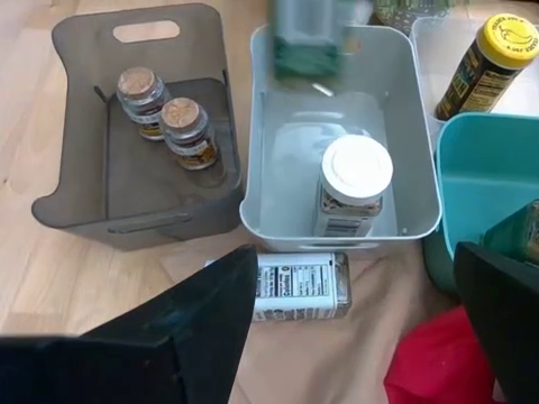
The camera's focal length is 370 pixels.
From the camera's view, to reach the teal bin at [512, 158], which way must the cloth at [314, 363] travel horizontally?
Right.
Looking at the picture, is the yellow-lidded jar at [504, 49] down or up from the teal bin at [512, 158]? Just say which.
Up.
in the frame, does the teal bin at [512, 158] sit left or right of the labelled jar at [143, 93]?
Right.
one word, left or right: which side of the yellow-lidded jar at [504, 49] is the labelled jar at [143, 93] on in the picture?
Left.
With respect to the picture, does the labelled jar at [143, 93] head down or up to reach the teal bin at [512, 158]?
Down.
